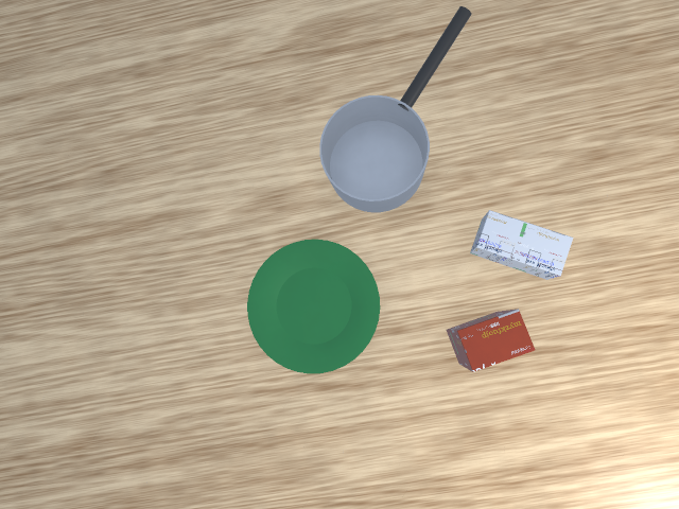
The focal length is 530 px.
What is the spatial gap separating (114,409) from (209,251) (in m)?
0.31

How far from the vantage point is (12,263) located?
3.157 feet

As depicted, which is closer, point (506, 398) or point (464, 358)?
point (464, 358)

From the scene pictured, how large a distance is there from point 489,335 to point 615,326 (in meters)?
0.27

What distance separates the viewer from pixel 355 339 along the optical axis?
87.2 cm

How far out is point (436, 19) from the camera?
0.94m

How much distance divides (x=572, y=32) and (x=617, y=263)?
0.40 m

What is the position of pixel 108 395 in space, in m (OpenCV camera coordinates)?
(-0.394, 0.240, 0.913)

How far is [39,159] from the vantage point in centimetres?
98.3

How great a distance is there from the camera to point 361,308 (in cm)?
87.9

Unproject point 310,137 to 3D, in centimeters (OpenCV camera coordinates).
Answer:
(-5.1, -20.6, 93.7)

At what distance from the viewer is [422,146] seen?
877 mm

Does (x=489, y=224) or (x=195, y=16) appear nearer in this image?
(x=489, y=224)

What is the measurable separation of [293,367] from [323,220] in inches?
9.92

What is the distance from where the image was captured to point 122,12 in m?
1.01

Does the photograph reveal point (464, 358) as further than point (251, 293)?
No

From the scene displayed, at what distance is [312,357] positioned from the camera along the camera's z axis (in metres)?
0.88
